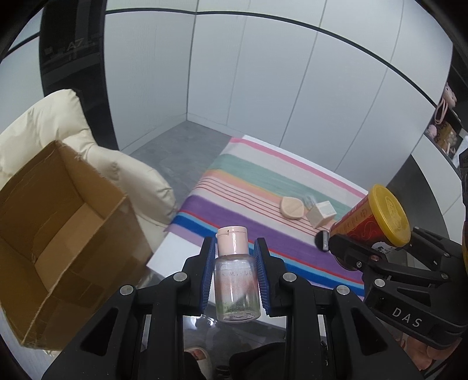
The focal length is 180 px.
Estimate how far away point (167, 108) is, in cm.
126.6
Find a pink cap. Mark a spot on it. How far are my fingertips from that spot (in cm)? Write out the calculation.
Where the fingertips would meet: at (232, 244), depth ≈ 13.1 cm
Pink cap: at (233, 242), depth ≈ 11.2 cm
Ahead = object depth − fingertip depth = 11.2 − 13.1 = -1.9 cm
Right of the fingertips ≈ 0.1 cm
Down from the fingertips ≈ -0.6 cm
Straight-line distance = √(ahead² + right² + down²) = √((-1.9)² + 0.1² + (-0.6)²) = 2.0 cm
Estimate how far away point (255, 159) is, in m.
0.56
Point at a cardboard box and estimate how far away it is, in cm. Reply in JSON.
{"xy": [96, 248], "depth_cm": 15.7}
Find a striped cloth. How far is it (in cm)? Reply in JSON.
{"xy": [242, 188], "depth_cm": 46.6}
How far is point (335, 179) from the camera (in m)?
0.57
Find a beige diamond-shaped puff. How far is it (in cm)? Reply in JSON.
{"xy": [291, 207], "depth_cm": 42.8}
